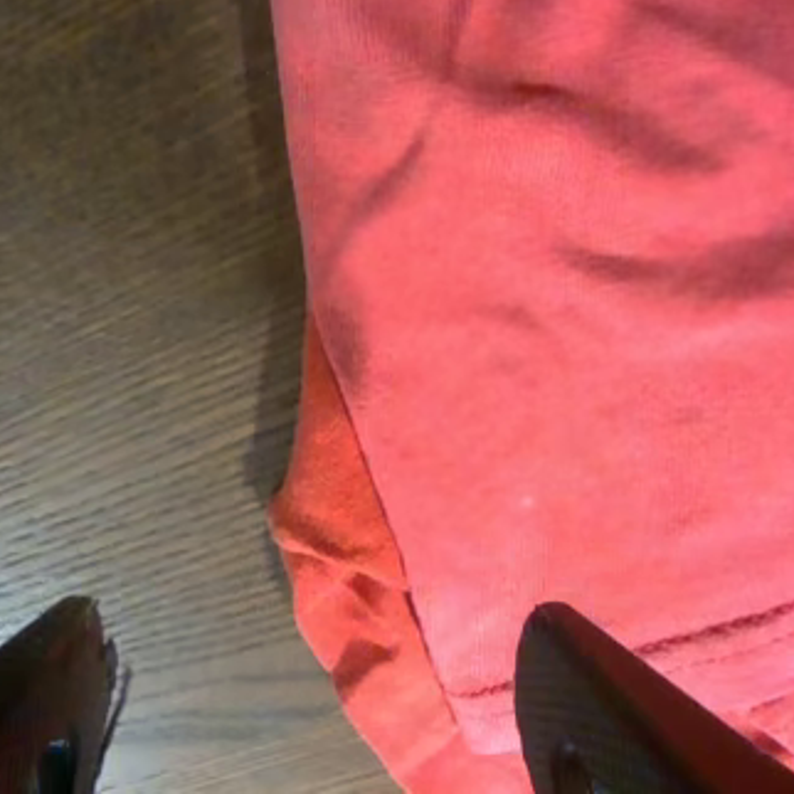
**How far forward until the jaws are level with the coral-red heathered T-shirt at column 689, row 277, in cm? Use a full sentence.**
Measured along the approach axis, the fingertips are short of the coral-red heathered T-shirt at column 689, row 277 by 4.9 centimetres.

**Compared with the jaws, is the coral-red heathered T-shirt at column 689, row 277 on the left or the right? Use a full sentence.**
To grasp the coral-red heathered T-shirt at column 689, row 277, the jaws have to slide right.

